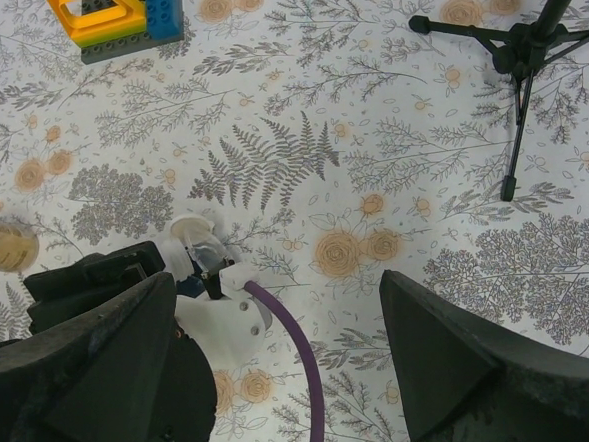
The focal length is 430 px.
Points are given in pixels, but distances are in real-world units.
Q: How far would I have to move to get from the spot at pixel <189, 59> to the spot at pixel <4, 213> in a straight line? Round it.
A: I get 28 centimeters.
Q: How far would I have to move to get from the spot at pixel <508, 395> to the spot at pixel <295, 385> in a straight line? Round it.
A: I get 34 centimeters.
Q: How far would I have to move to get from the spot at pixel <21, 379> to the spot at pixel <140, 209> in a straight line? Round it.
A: I get 41 centimeters.
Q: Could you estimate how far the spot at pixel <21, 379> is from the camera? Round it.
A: Approximately 6 centimeters.
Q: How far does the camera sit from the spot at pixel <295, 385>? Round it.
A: It's roughly 38 centimeters from the lens.
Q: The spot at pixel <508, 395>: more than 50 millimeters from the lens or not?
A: yes
